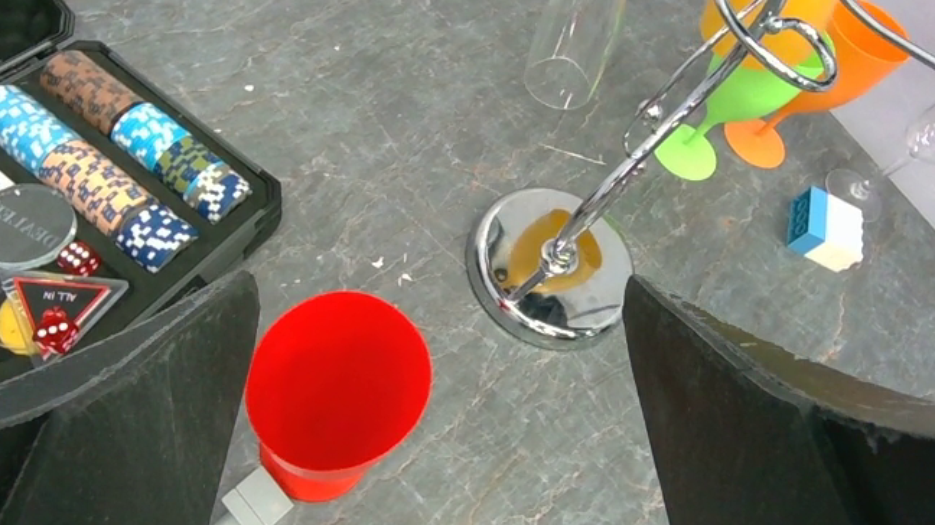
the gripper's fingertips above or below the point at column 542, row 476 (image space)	above
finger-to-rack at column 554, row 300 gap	14 inches
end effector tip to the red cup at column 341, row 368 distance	8 inches
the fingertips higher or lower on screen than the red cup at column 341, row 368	higher
